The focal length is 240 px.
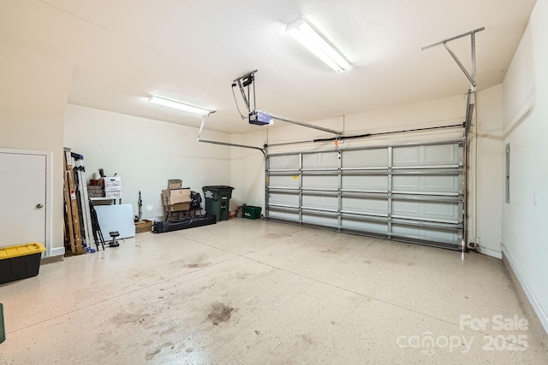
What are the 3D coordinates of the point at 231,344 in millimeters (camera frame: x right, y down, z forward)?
(-325, 1242, 1822)

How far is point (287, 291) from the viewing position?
2680 mm

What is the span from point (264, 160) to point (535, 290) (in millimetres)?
6164

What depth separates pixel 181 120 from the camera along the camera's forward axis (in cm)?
627

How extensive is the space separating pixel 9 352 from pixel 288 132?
20.4 feet

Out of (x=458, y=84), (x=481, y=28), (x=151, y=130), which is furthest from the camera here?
(x=151, y=130)

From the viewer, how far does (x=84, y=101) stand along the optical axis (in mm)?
4656

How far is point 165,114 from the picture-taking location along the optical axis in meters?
5.67

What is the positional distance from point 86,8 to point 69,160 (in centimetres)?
327

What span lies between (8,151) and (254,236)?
412 centimetres

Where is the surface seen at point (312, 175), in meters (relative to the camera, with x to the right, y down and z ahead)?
(1.00, -0.18, 6.25)

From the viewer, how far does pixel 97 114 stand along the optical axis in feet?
17.0

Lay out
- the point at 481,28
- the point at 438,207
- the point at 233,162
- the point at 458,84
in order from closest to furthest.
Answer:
the point at 481,28 < the point at 458,84 < the point at 438,207 < the point at 233,162

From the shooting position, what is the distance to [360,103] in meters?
4.74

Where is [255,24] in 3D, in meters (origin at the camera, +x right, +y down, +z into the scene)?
(-0.18, -1.55, 2.33)

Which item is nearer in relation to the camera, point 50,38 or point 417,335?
point 417,335

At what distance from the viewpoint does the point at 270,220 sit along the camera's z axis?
7160 millimetres

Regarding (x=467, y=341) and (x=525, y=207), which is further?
(x=525, y=207)

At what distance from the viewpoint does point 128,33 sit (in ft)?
8.18

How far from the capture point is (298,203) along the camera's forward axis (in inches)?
257

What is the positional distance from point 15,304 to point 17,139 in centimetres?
233

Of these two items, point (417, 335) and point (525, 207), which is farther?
point (525, 207)

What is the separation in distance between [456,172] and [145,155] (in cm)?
673
